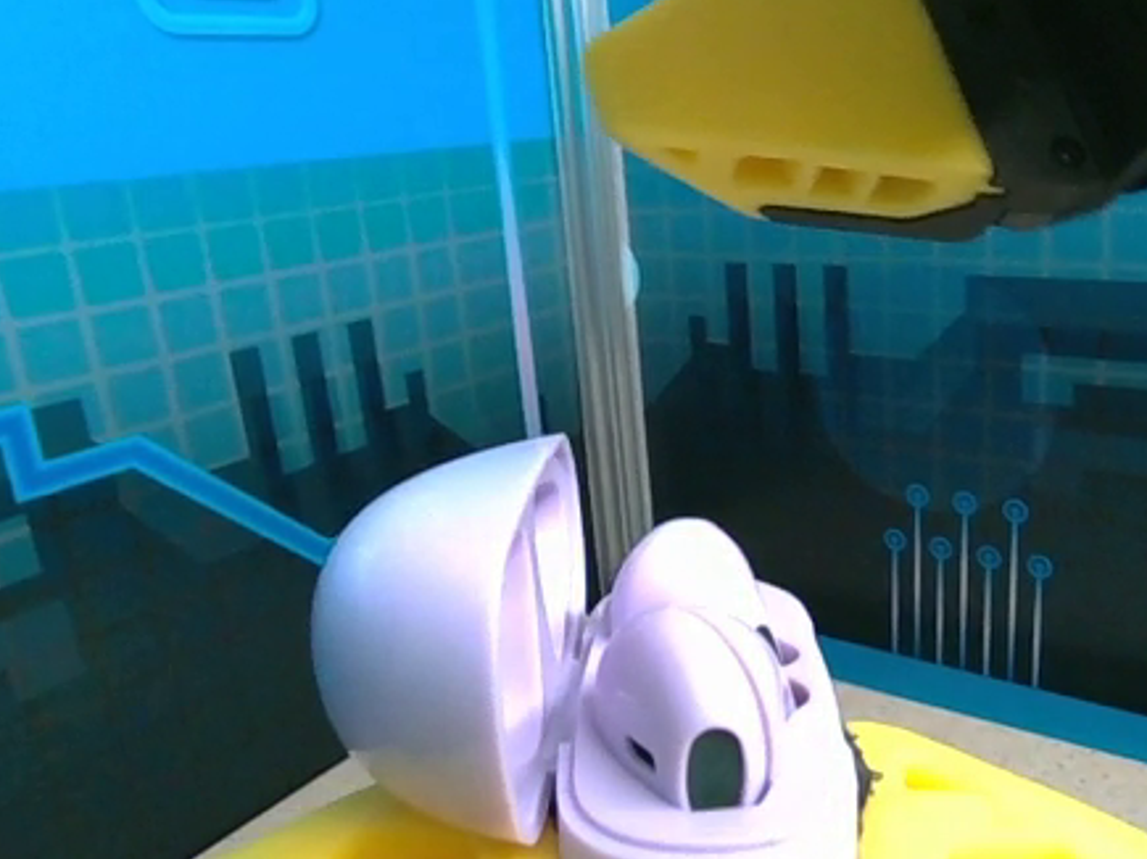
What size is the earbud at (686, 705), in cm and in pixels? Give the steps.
Real size ≈ 1.2 cm
Edges: (664, 798), (709, 614)
Size in pixels = sqrt((709 - 664)^2 + (798 - 614)^2) = 189 px
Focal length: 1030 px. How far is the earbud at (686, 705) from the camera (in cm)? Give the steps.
Distance = focal length * real size / size in pixels = 1030 * 1.2 / 189 = 6.5 cm
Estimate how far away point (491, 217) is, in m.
0.776
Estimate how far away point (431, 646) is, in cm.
6.0
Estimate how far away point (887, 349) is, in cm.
74.5
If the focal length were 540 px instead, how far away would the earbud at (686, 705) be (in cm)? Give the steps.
Distance = focal length * real size / size in pixels = 540 * 1.2 / 189 = 3.4 cm
